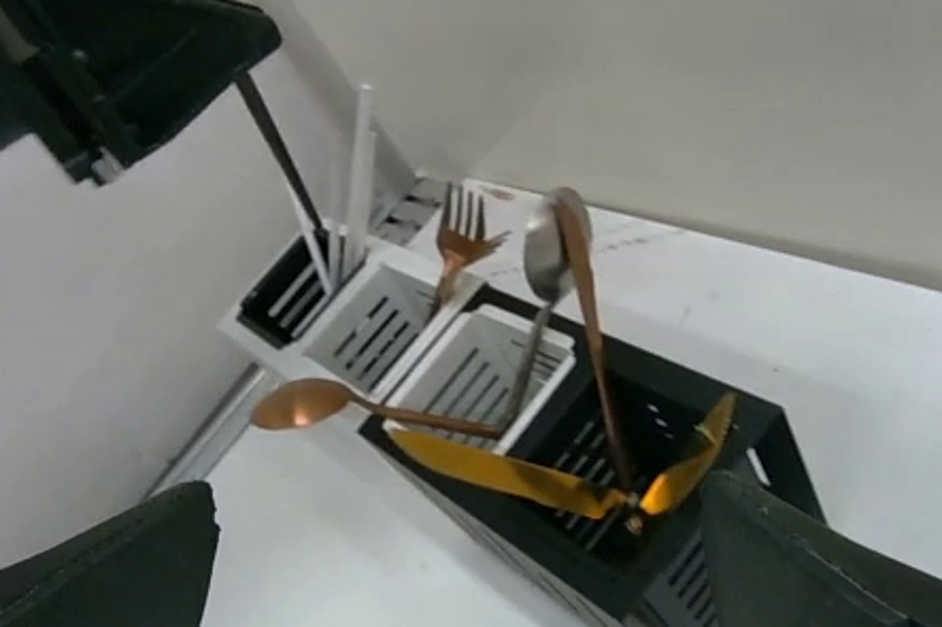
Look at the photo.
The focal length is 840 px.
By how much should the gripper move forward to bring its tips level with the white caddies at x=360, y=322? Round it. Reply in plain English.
In the gripper's forward direction, the gap from the tips to the white caddies at x=360, y=322 measures 28 centimeters.

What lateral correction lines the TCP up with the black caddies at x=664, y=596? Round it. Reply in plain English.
For the fingers to line up with the black caddies at x=664, y=596, the hand should shift 8 centimeters to the right.

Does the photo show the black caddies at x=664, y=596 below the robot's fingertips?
Yep.

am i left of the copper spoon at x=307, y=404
Nope

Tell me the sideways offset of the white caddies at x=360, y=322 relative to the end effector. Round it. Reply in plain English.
Measured left/right from the fingertips, the white caddies at x=360, y=322 sits 7 centimeters to the left.

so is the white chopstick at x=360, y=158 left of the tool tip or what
Yep

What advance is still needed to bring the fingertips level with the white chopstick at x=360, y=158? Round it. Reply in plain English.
Along the gripper's pointing direction, the white chopstick at x=360, y=158 lies ahead of the fingertips by 34 centimeters.

